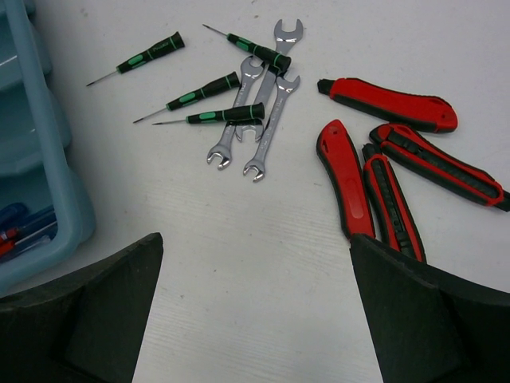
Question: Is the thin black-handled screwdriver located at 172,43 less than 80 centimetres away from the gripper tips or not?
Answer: yes

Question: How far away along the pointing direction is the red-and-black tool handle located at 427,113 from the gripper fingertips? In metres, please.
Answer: 0.207

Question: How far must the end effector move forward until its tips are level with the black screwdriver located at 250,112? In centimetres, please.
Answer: 23.3

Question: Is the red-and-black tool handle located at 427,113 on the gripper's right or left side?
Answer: right

